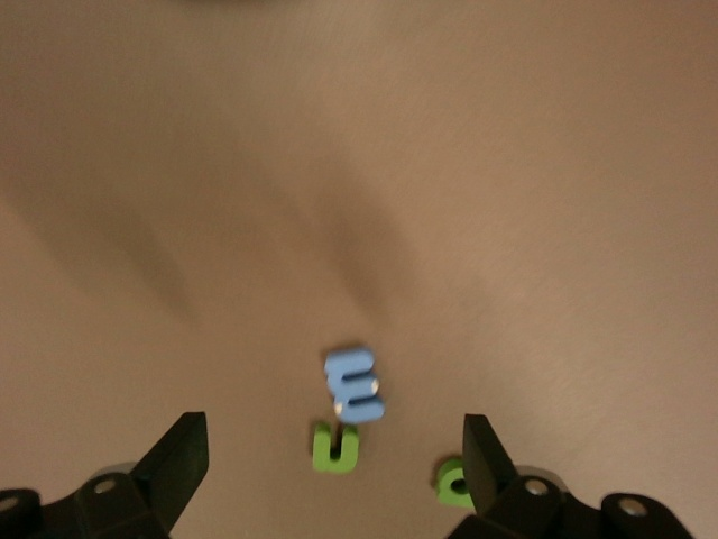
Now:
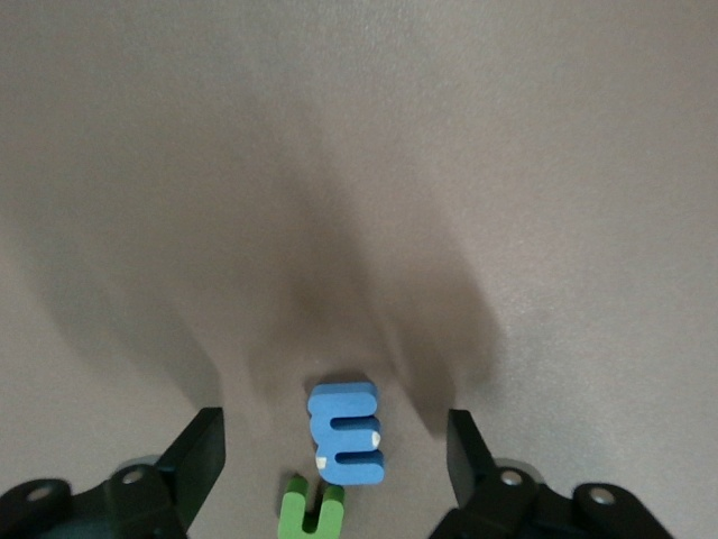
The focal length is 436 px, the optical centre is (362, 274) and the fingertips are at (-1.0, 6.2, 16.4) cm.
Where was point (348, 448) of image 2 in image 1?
[356, 396]
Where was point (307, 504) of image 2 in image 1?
[332, 441]
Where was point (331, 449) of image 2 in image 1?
[344, 398]
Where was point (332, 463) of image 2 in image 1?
[346, 408]
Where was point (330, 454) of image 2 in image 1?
[344, 402]
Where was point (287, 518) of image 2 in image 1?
[318, 453]
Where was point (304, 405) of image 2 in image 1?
[321, 369]
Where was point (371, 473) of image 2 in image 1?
[374, 412]
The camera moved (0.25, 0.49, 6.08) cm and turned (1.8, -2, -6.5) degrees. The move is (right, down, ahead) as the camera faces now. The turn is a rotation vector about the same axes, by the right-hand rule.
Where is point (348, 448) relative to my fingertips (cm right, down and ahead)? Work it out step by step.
In image 1: (356, 396)
Lens distortion: small
With the camera's turn undone = (356, 396) rotated by (-1.8, 2, 6.5) degrees = (357, 410)
Shift in y = 410 - 448 = -38 px
Pixels from centre = 410 - 274 = 136 px
Depth = (focal length * move down - pixels from centre * move ahead) / shift = (436 * 0.49 - 136 * 6.08) / (-38) = (213.64 - 826.88) / (-38) = -613.24 / (-38) = 16.1 cm
Right of the camera = (x - centre x) * depth / focal length = (348 - 362) * 16.1 / 436 = -0.5 cm
Down from the camera = (y - centre y) * depth / focal length = (448 - 274) * 16.1 / 436 = 6.4 cm
Offset = (right, down, depth) - fingertips = (-0.5, 6.4, 16.1) - (-1.0, 6.2, 16.4) = (0.5, 0.2, -0.3) cm
Between the fingers? yes
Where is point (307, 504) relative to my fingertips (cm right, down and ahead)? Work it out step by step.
In image 1: (332, 441)
Lens distortion: small
With the camera's turn undone = (332, 441) rotated by (-1.8, 2, 6.5) degrees = (327, 453)
Shift in y = 453 - 504 = -51 px
Pixels from centre = 453 - 274 = 179 px
Depth = (focal length * move down - pixels from centre * move ahead) / shift = (436 * 0.49 - 179 * 6.08) / (-51) = (213.64 - 1088.32) / (-51) = -874.68 / (-51) = 17.2 cm
Right of the camera = (x - centre x) * depth / focal length = (307 - 362) * 17.2 / 436 = -2.2 cm
Down from the camera = (y - centre y) * depth / focal length = (504 - 274) * 17.2 / 436 = 9.1 cm
Offset = (right, down, depth) - fingertips = (-2.2, 9.1, 17.2) - (-1.0, 6.2, 16.4) = (-1.2, 2.9, 0.8) cm
Between the fingers? no
